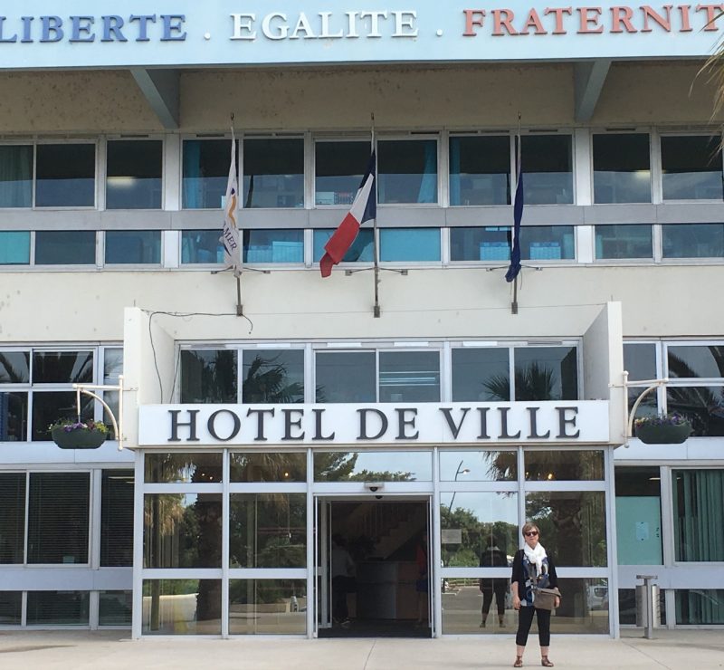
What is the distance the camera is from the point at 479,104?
714 inches

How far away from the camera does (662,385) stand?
1588 cm

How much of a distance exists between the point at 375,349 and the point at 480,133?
375 cm

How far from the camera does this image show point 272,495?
15922 millimetres

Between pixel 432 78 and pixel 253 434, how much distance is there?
6.28 m

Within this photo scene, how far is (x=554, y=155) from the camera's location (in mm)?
18188

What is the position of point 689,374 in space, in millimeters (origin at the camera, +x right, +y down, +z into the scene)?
(4868, 586, 17656)

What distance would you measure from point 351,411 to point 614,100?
6515 mm

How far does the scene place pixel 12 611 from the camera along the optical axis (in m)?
17.9

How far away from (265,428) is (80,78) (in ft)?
21.7

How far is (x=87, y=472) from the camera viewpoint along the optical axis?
1802 centimetres

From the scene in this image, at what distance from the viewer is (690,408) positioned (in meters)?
17.7

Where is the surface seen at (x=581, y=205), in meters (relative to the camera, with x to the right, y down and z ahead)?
(3.31, -1.95, 17.92)

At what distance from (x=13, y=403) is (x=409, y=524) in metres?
7.46

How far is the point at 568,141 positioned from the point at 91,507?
9.15m

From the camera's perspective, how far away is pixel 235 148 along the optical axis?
1820cm

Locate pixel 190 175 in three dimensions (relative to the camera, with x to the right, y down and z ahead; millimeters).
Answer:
(-2653, -2471, 18359)

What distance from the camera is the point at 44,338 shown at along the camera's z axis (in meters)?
18.0
